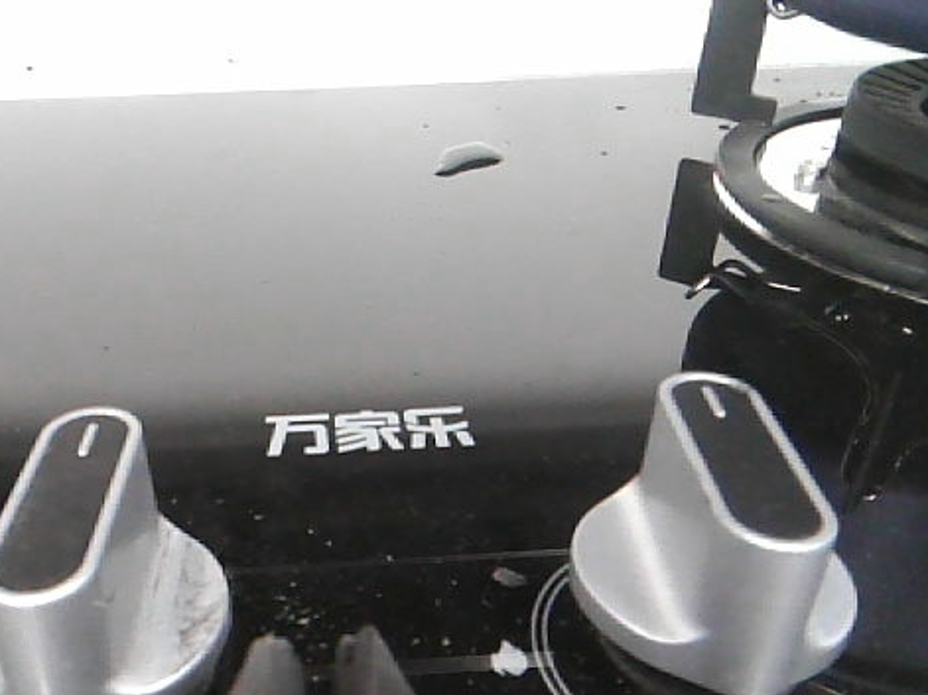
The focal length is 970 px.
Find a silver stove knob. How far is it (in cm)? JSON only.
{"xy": [710, 575], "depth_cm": 13.8}
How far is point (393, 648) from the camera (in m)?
0.170
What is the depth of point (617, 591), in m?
0.152
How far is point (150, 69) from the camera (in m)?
0.523
